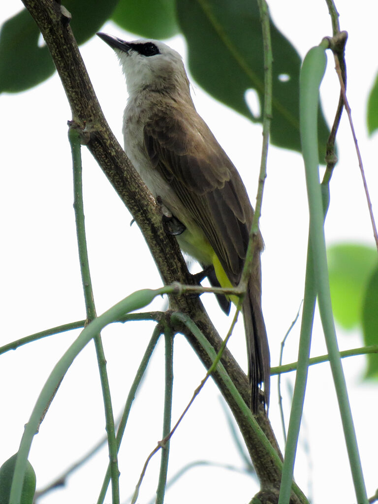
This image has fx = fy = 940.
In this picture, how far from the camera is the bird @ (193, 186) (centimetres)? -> 46.6 cm
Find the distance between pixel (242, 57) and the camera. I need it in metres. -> 0.410 m
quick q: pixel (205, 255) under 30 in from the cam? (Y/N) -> Y
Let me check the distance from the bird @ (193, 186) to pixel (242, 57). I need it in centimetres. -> 8.0 cm
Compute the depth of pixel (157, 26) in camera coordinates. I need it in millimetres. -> 417 mm
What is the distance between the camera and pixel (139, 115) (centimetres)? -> 51.5 cm
